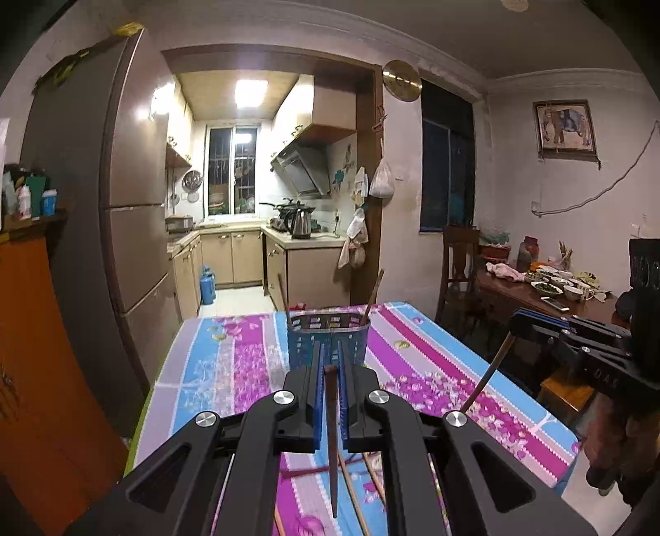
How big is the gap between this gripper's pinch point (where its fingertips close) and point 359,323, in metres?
0.375

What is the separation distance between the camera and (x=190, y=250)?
83.90 inches

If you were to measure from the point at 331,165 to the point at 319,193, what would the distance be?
0.307m

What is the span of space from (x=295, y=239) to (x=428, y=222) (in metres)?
1.069

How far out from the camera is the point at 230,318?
74.4 cm

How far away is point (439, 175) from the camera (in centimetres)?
185.8

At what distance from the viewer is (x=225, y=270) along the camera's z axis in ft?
10.033

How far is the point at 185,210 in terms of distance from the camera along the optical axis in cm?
296.1

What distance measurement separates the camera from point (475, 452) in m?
0.051

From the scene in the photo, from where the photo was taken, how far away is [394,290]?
1.877 m

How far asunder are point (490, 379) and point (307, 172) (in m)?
2.300

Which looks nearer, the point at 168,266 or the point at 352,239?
the point at 168,266

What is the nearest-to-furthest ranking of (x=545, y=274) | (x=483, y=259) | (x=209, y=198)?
(x=545, y=274), (x=483, y=259), (x=209, y=198)

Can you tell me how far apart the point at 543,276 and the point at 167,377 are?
176.3 cm

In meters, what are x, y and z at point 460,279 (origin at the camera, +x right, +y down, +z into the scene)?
(1.148, -0.011, 2.014)

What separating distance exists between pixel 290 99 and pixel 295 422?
277.6 centimetres

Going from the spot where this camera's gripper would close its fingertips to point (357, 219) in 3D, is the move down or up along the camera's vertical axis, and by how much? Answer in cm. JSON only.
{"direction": "up", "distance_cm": 45.7}

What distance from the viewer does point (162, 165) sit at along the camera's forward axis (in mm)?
960

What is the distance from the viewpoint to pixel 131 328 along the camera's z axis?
0.676m

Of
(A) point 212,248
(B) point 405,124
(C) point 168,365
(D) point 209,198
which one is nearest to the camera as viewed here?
(C) point 168,365

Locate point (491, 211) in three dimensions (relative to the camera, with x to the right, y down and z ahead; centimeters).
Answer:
(161.4, -69.3, 208.6)

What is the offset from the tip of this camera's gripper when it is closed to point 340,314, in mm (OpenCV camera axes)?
(24, 32, 370)

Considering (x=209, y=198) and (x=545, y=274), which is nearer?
(x=545, y=274)

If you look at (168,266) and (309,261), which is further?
(309,261)

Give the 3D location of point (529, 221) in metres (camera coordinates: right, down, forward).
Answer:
(1.787, -0.534, 1.700)

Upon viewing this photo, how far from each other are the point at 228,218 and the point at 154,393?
10.831ft

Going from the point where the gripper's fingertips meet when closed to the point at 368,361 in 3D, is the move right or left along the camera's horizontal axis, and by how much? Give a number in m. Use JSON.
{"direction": "right", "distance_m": 0.094}
